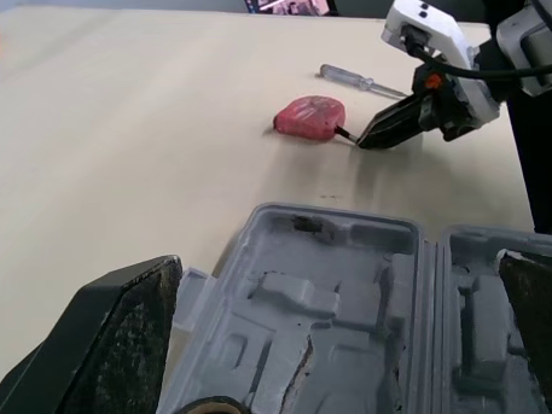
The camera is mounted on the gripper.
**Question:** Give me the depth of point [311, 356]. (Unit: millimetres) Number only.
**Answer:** 251

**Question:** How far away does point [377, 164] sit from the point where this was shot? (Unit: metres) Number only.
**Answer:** 0.401

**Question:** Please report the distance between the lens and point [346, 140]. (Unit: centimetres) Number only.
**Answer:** 43.8

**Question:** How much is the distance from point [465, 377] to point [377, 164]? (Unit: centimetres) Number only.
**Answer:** 20.9

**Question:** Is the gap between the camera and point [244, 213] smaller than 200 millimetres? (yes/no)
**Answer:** No.

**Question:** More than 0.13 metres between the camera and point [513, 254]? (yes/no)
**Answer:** No.

